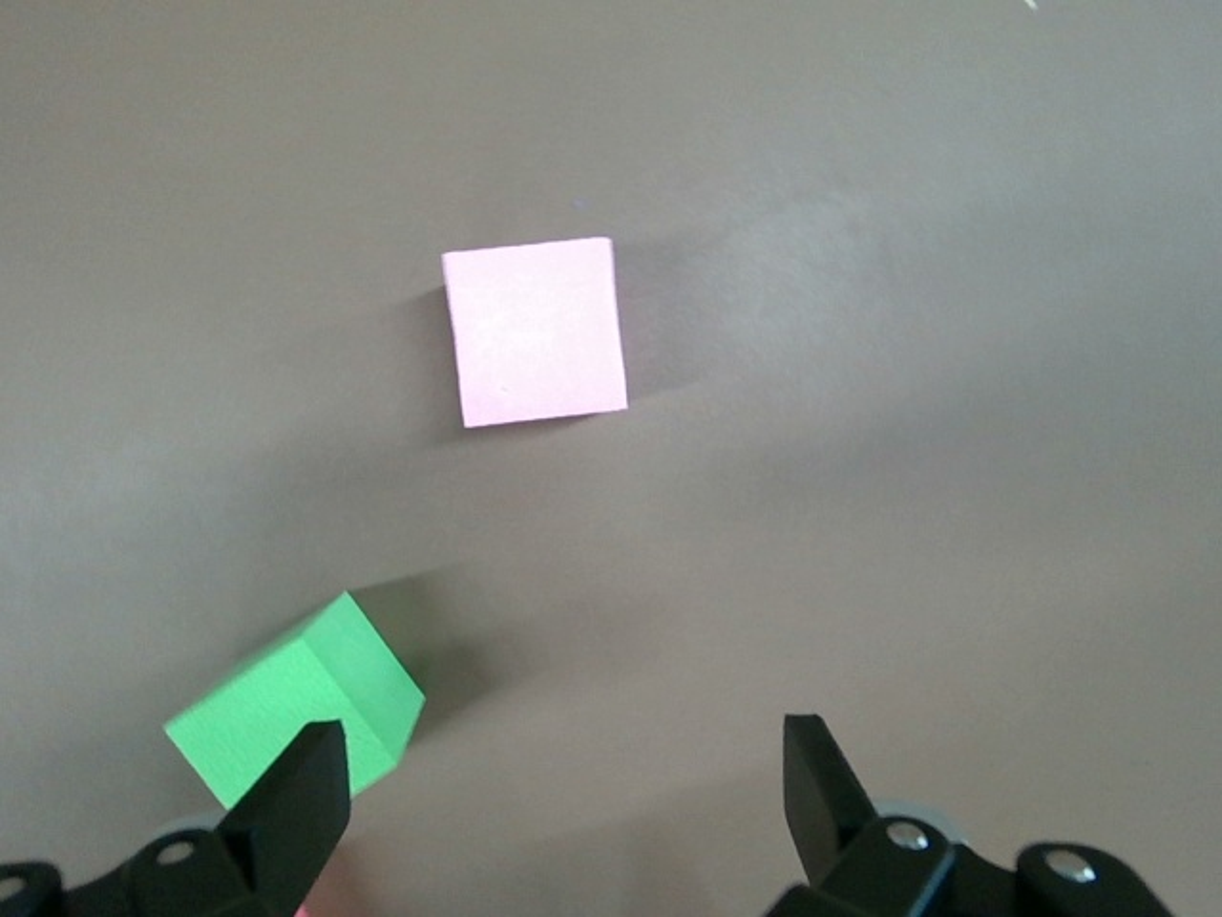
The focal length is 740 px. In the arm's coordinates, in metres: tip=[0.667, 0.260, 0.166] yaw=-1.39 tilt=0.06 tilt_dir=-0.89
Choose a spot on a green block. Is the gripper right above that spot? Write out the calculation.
Green block: pixel (296, 702)
Where the gripper would land: (566, 563)
Error right in the image ~ -0.099 m
Error up in the image ~ -0.035 m
Image right, in the arm's axes = (cos(yaw), sin(yaw)) = (cos(-1.39), sin(-1.39)) = (0.180, -0.984)
Image up, in the arm's axes = (-sin(yaw), cos(yaw)) = (0.984, 0.180)
Move = error right * image right + error up * image up = -0.099 * (0.180, -0.984) + (-0.035) * (0.984, 0.180) = (-0.052, 0.091) m
New position = tip + move = (0.667, 0.260) + (-0.052, 0.091) = (0.615, 0.351) m
Distance to move = sqrt((-0.052)**2 + 0.091**2) = 0.105 m
Lined up (within 0.02 m)? 0.105 >= 0.02, so no
